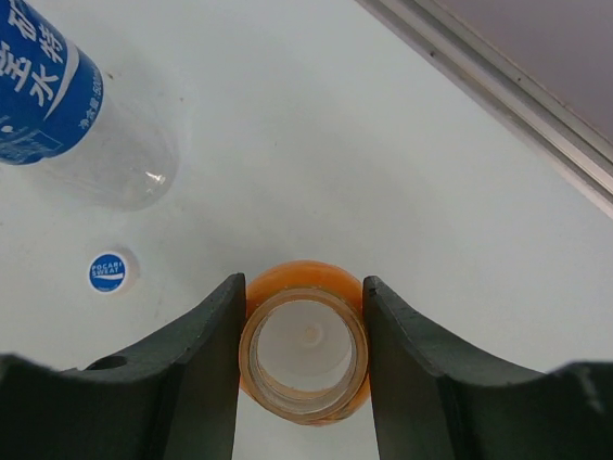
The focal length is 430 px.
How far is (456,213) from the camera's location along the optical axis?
27.9cm

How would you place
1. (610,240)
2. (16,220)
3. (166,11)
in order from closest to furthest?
(610,240)
(16,220)
(166,11)

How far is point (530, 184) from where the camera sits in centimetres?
27.9

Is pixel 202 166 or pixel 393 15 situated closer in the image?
pixel 202 166

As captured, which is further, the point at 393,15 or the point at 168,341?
the point at 393,15

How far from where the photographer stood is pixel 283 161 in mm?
296

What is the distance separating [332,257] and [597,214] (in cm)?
17.4

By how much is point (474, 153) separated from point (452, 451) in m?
0.258

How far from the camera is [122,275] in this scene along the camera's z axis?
273 millimetres

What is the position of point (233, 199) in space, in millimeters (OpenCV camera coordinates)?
(-50, -21, 293)

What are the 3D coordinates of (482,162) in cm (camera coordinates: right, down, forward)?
(11.8, -4.6, 28.5)

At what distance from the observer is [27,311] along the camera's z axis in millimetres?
288

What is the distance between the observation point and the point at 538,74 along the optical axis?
328mm

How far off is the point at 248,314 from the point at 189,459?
0.069 m

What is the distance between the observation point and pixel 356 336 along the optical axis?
0.140m

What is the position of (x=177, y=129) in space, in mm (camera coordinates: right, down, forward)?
(-93, -72, 308)

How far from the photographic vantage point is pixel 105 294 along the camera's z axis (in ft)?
0.894

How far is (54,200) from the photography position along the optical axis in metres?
0.304

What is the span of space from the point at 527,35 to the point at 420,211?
6.37 inches

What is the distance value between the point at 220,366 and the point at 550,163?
27.0cm

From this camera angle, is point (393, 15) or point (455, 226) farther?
point (393, 15)

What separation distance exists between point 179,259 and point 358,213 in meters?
0.125

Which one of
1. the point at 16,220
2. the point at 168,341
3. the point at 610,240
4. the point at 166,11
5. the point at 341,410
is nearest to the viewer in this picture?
the point at 168,341
